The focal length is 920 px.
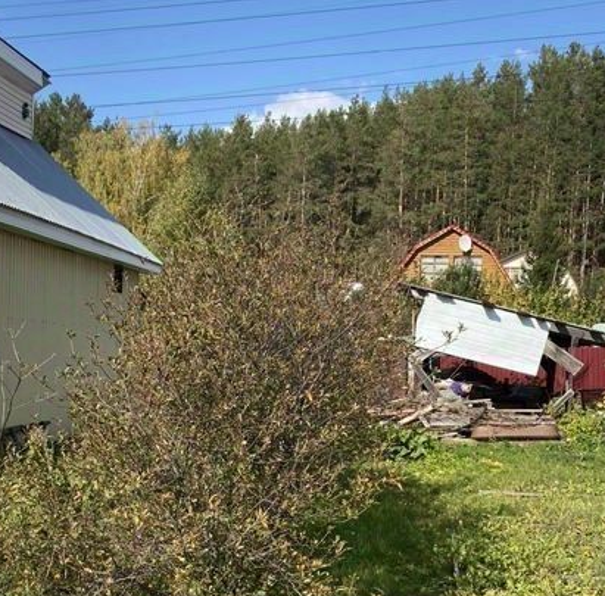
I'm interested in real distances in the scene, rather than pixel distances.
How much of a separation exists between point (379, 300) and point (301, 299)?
0.84m

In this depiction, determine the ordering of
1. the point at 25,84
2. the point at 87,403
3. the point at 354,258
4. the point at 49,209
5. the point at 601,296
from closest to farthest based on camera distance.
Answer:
1. the point at 87,403
2. the point at 354,258
3. the point at 49,209
4. the point at 25,84
5. the point at 601,296

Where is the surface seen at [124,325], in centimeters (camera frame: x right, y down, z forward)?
(-107, 17, 552)

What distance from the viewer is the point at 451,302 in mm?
19911

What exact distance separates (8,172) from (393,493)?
6.58 m

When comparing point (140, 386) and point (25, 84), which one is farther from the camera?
point (25, 84)

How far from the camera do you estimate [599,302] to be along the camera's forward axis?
126 ft

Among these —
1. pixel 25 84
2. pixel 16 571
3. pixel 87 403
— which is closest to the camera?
pixel 16 571

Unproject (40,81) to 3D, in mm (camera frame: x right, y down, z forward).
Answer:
(-5017, -4136, 17121)

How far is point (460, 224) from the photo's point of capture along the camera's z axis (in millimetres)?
55832

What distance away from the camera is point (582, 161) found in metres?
53.9

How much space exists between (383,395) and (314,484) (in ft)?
6.53

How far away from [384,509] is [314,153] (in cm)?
4836

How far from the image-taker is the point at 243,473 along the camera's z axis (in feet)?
15.2

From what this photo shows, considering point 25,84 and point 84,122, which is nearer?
point 25,84

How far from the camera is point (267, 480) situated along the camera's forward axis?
15.8ft

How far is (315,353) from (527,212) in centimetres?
5247

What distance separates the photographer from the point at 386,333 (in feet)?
20.9

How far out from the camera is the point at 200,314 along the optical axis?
16.5 feet

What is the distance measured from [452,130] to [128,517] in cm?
5514

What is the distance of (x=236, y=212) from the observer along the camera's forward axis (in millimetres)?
6533

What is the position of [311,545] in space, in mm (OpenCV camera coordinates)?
(39, 1264, 4902)
